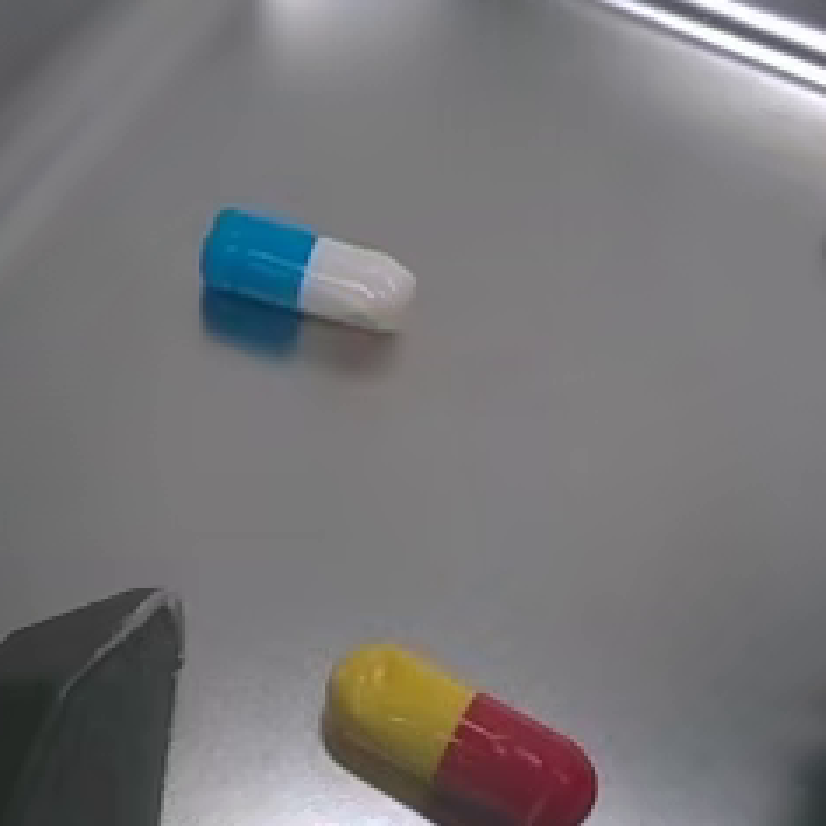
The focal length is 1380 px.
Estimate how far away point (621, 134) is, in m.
0.147
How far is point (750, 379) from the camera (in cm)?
12.9
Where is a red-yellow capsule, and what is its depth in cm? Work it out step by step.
Pixel: (404, 712)
Endpoints: (335, 675), (586, 814)
Apparent size = √((586 − 335)² + (814 − 675)²) = 287 px
True size ≈ 2.1 cm
Depth = focal length × true size / apparent size = 1380 × 2.1 / 287 = 10.1 cm
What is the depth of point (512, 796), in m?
0.097
